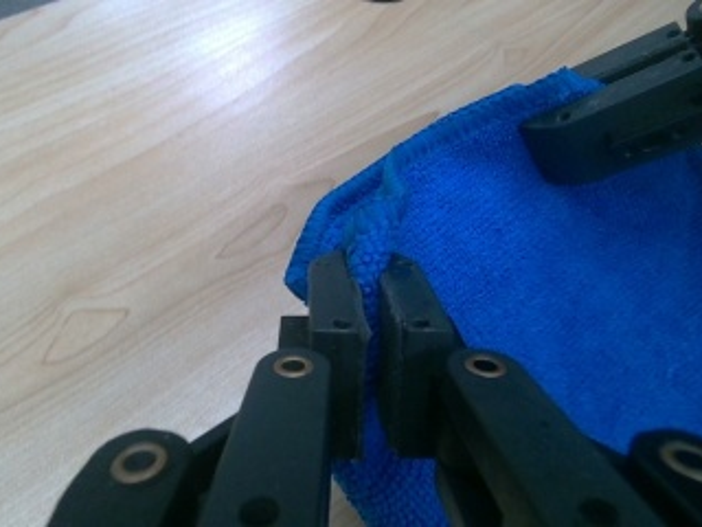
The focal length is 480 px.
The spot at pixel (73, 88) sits 21.3 cm from the camera.
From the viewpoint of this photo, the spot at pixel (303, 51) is 25.1 cm away.
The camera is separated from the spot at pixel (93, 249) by 17.2 cm.
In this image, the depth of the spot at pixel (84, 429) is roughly 14.0 cm.
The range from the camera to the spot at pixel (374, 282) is 9.5 cm.
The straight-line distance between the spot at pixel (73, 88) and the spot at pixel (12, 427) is 15.6 cm.
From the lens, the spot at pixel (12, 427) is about 13.6 cm away.
